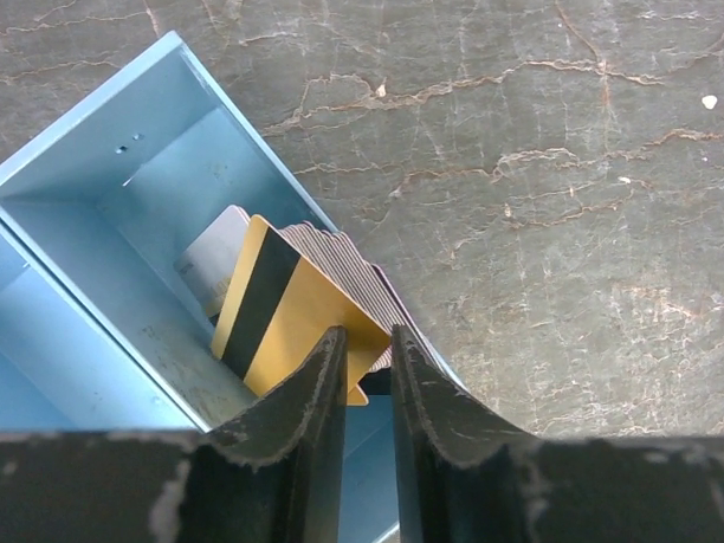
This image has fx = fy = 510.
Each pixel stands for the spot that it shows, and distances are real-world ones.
How far is it from point x=540, y=105 over to point x=258, y=267?

It's about 0.155 m.

does point x=375, y=496 exceed 0.3 m in distance from the camera
Write 1 for yes and 0 for no.

0

Give the depth of point x=249, y=84 relative to the camera.

I'd estimate 0.222 m.

Please tell me whether point x=343, y=380 or point x=540, y=105 is farther from the camera.

It would be point x=540, y=105.

Tell me the distance from the viewpoint to point x=684, y=41.

Its depth is about 0.234 m.

How far is point x=262, y=322 from me, looking through this camera?

Around 0.168 m.

